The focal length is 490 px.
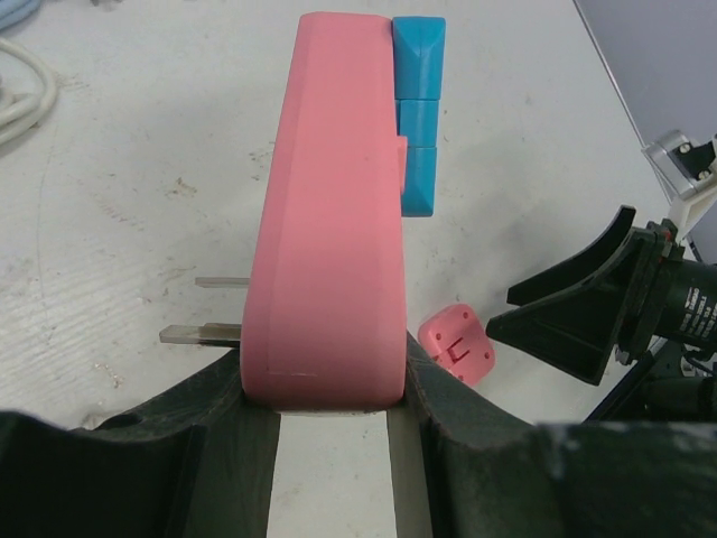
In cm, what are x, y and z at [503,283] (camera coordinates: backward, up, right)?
(-47.1, -1.4, 14.0)

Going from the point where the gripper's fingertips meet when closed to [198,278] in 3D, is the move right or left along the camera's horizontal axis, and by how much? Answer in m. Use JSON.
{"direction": "left", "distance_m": 0.100}

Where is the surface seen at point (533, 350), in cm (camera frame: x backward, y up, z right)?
(-33.3, -5.6, 12.0)

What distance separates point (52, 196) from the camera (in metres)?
0.295

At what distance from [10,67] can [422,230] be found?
0.320 m

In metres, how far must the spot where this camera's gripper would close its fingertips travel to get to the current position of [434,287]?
0.287

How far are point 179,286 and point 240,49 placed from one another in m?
0.196

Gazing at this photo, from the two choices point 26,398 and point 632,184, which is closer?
point 26,398

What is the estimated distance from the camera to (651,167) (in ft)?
2.143

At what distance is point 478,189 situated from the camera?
48.1 centimetres

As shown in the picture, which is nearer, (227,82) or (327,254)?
(327,254)

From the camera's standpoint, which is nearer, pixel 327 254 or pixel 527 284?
pixel 327 254

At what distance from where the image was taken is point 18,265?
0.917 ft

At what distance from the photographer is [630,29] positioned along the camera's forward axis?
0.667 metres

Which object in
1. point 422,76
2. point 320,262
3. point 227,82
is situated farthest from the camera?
point 227,82

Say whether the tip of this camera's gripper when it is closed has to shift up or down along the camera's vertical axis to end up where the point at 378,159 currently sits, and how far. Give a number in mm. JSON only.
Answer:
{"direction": "up", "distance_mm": 44}

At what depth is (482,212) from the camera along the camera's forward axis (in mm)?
476

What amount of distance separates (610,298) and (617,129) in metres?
0.425

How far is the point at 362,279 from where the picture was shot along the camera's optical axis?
93 millimetres

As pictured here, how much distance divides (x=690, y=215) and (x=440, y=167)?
21.0 centimetres

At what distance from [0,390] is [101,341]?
0.184 ft

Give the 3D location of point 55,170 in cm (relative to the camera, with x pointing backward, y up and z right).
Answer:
(-29.9, 6.1, -19.0)

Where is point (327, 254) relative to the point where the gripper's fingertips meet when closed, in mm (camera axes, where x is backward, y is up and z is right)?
(53, 21, 1)

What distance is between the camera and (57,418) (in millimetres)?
273

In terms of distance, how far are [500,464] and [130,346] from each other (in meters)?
0.303

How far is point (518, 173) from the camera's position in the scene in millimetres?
515

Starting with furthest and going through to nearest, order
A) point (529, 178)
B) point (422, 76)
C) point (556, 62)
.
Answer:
point (556, 62) → point (529, 178) → point (422, 76)
